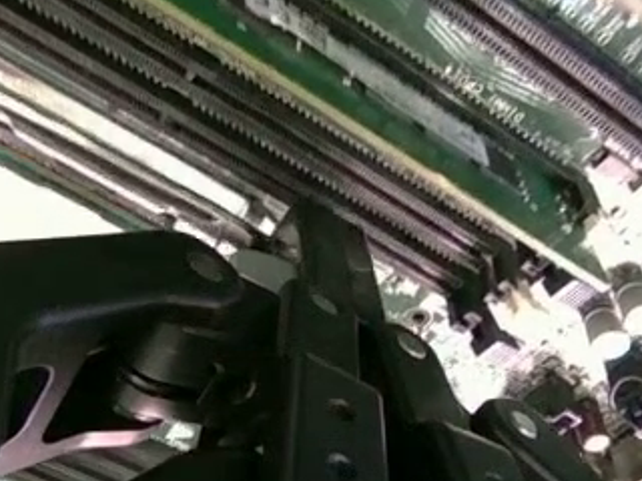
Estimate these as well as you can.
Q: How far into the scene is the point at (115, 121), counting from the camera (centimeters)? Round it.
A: 15 centimeters.
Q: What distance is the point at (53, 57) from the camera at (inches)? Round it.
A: 5 inches.
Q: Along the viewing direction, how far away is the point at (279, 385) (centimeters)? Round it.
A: 9 centimeters.
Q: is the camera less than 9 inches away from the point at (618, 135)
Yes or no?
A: Yes.
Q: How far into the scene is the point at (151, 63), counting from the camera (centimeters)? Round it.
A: 14 centimeters.
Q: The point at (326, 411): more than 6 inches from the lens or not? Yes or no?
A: No.
